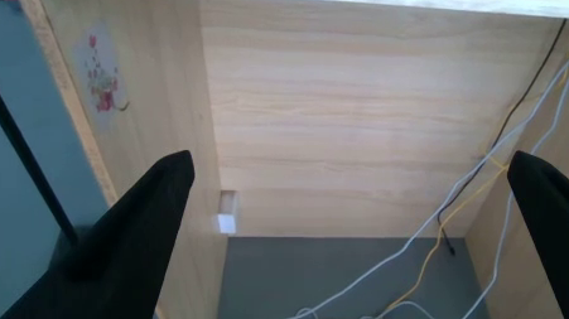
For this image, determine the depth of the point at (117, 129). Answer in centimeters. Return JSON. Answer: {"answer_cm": 43.4}
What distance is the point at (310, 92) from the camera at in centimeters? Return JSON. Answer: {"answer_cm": 90.4}
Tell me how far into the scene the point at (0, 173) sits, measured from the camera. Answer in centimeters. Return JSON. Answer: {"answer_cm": 133.0}
